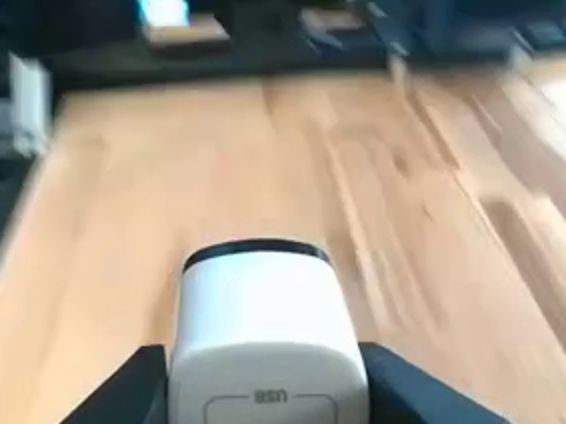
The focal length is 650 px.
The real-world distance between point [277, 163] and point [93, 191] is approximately 13.9 cm.
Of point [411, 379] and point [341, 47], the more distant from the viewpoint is point [341, 47].
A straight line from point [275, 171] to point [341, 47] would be 19.0 cm long.
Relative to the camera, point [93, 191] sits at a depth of 47.0 cm.
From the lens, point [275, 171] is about 48.3 cm away.
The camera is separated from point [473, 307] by 36.0 cm.
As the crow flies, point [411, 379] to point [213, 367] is 2.8 cm.
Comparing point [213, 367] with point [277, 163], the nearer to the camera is point [213, 367].
